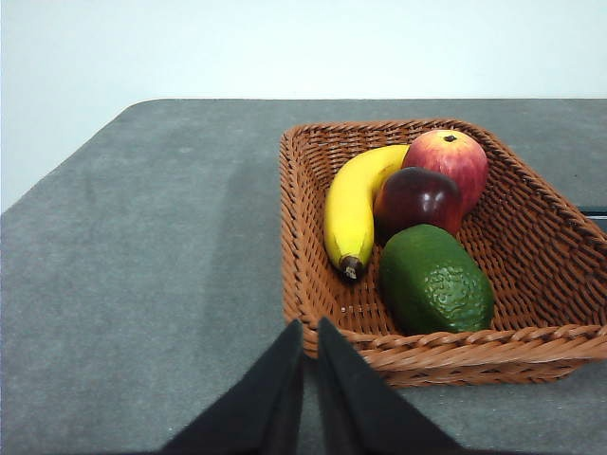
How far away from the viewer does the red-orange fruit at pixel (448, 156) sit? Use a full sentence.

The range from the camera to the red-orange fruit at pixel (448, 156) is 334 millimetres.

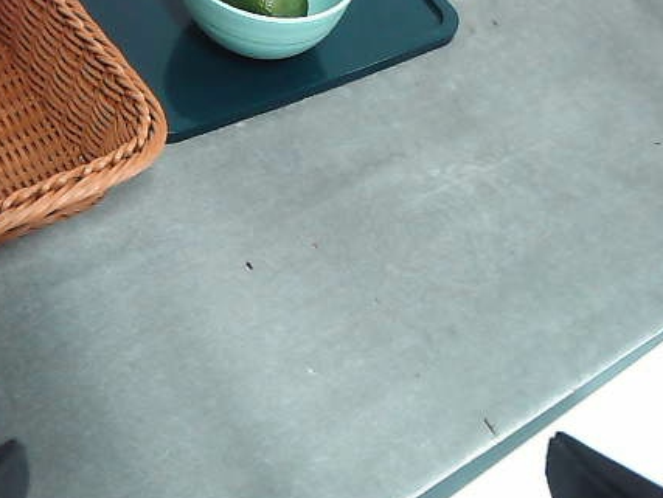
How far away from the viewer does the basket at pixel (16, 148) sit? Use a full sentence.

The range from the camera to the basket at pixel (16, 148) is 394 millimetres.

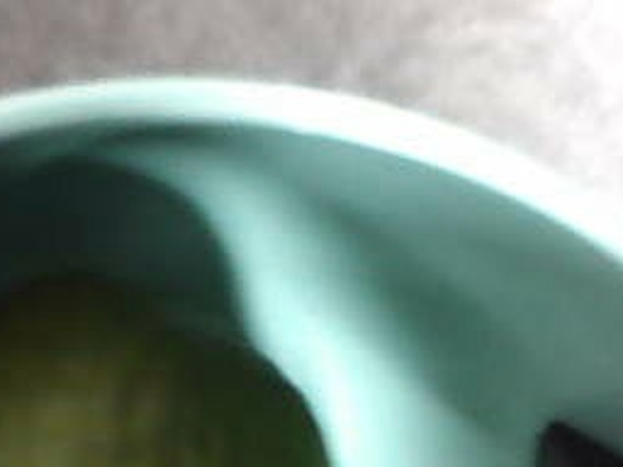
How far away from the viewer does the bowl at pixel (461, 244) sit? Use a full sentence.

The range from the camera to the bowl at pixel (461, 244) is 128 millimetres.

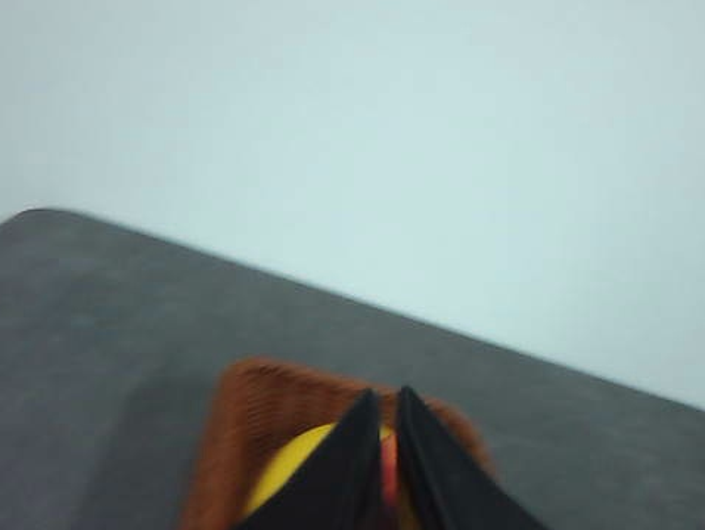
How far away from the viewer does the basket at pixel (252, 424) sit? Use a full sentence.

The range from the camera to the basket at pixel (252, 424) is 487 millimetres.

